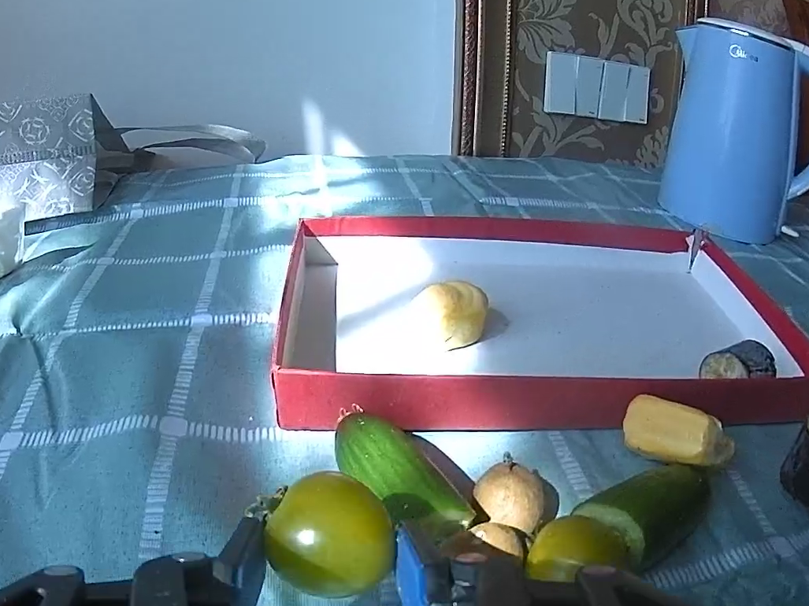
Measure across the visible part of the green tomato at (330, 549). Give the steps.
Actual size ≈ 3.2 cm
Opposite edges: (330, 471), (330, 597)
Size in pixels = 597 - 471 = 126 px
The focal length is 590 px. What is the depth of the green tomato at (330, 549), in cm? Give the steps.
Distance = focal length * actual size / size in pixels = 590 * 3.2 / 126 = 15.0 cm
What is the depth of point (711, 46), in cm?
42.8
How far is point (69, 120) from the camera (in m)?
0.470
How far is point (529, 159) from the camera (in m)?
0.681
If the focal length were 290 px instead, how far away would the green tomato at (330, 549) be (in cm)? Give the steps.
Distance = focal length * actual size / size in pixels = 290 * 3.2 / 126 = 7.4 cm
